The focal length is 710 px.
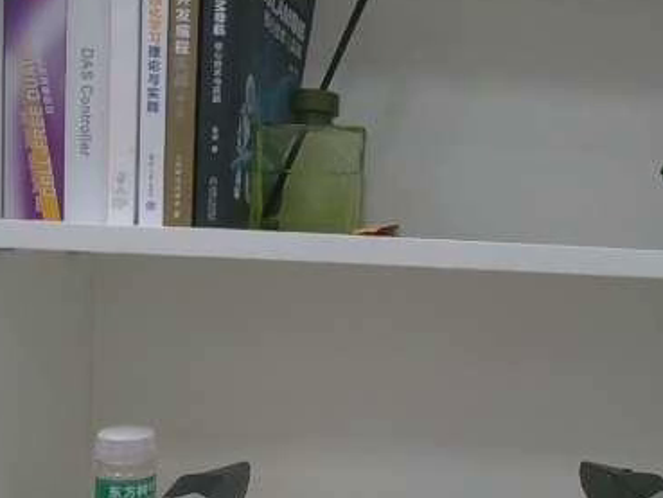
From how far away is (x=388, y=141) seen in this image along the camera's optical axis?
69.2cm

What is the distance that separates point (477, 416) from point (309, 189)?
291 millimetres

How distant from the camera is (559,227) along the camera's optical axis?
68.5cm

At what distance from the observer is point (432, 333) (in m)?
0.69

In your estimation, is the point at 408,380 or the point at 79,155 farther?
the point at 408,380

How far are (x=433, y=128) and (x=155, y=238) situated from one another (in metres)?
0.34

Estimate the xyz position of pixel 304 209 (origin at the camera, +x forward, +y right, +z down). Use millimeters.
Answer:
(569, -21, -30)

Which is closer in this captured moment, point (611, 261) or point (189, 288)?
point (611, 261)

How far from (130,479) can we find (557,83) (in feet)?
1.71

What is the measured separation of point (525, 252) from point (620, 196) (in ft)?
1.07

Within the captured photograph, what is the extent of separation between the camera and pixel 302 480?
68.9cm

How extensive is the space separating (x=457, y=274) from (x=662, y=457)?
0.29 m

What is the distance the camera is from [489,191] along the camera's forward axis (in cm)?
68.8

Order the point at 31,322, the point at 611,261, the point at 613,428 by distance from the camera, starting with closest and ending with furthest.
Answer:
the point at 611,261 → the point at 31,322 → the point at 613,428

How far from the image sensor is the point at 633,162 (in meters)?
0.69

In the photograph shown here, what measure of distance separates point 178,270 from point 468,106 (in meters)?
0.32

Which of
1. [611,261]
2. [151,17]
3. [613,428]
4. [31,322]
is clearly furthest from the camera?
[613,428]

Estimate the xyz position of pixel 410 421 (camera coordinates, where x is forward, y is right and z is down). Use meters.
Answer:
(0.687, 0.078, 0.171)

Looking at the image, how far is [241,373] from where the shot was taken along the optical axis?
0.69 meters

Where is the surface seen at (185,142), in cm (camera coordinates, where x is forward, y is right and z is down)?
(50.7, -10.0, -7.3)

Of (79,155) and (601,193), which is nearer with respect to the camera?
(79,155)

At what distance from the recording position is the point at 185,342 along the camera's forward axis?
69.4 cm

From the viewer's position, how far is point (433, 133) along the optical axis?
691mm
